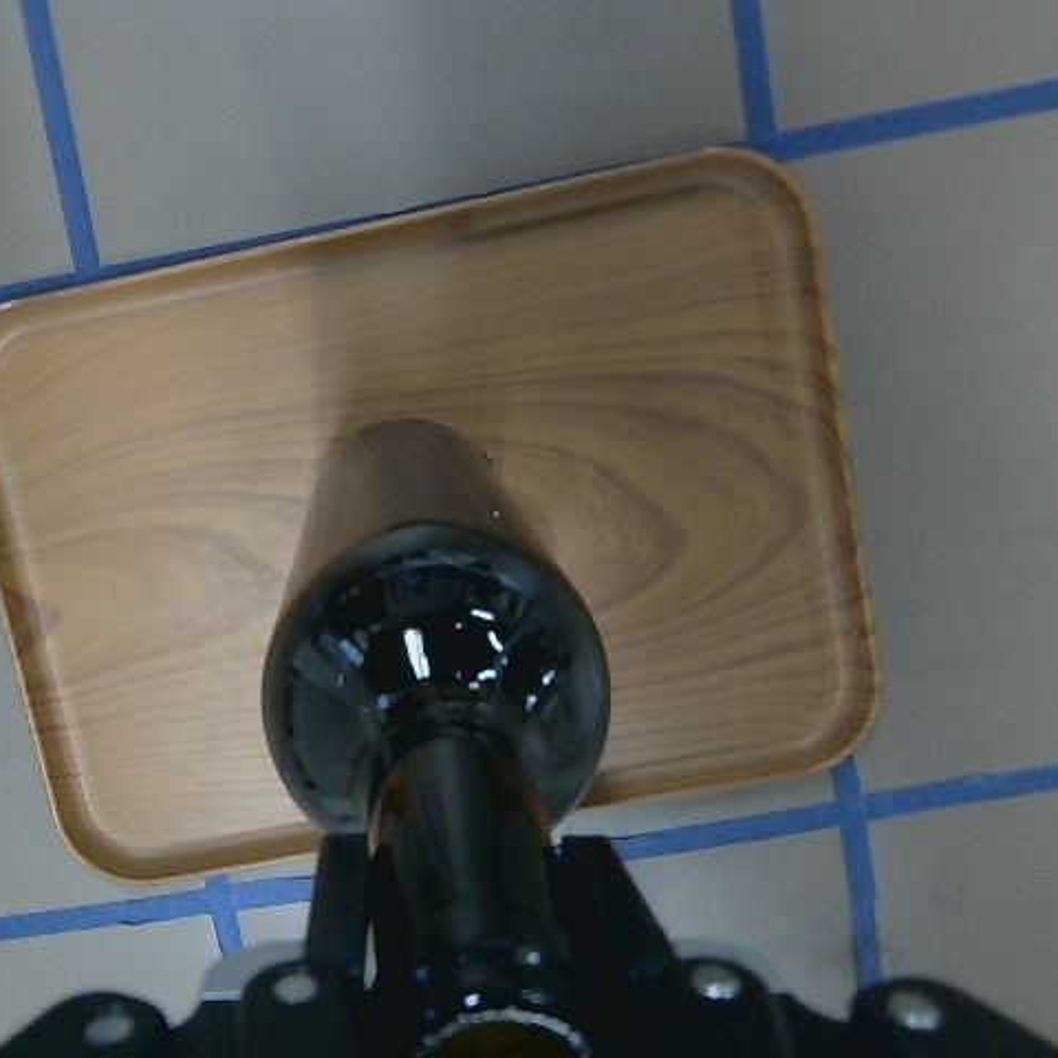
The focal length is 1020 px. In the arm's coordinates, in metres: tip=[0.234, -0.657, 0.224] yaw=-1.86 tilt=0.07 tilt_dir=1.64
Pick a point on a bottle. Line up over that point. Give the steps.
Bottle: pixel (439, 686)
Going straight down, the gripper lands at: (461, 608)
Error right in the image ~ -0.004 m
Error up in the image ~ 0.026 m, after correcting for the viewing angle (in raw pixels, the point is below the landing spot)
Image right, in the arm's axes = (cos(yaw), sin(yaw)) = (cos(-1.86), sin(-1.86)) = (-0.285, -0.958)
Image up, in the arm's axes = (-sin(yaw), cos(yaw)) = (0.958, -0.285)
Move = error right * image right + error up * image up = -0.004 * (-0.285, -0.958) + 0.026 * (0.958, -0.285) = (0.026, -0.004) m
New position = tip + move = (0.234, -0.657) + (0.026, -0.004) = (0.260, -0.661) m
Length of the move = sqrt(0.026**2 + (-0.004)**2) = 0.026 m
Lined up before the move (within 0.02 m)? 0.026 >= 0.02, so no
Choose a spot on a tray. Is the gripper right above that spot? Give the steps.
Tray: pixel (164, 441)
Going straight down, the gripper lands at: (461, 608)
Error right in the image ~ -0.108 m
Error up in the image ~ 0.063 m
Image right, in the arm's axes = (cos(yaw), sin(yaw)) = (cos(-1.86), sin(-1.86)) = (-0.285, -0.958)
Image up, in the arm's axes = (-sin(yaw), cos(yaw)) = (0.958, -0.285)
Move = error right * image right + error up * image up = -0.108 * (-0.285, -0.958) + 0.063 * (0.958, -0.285) = (0.091, 0.086) m
New position = tip + move = (0.234, -0.657) + (0.091, 0.086) = (0.325, -0.571) m
Length of the move = sqrt(0.091**2 + 0.086**2) = 0.125 m
Lined up (within 0.02 m)? 0.125 >= 0.02, so no
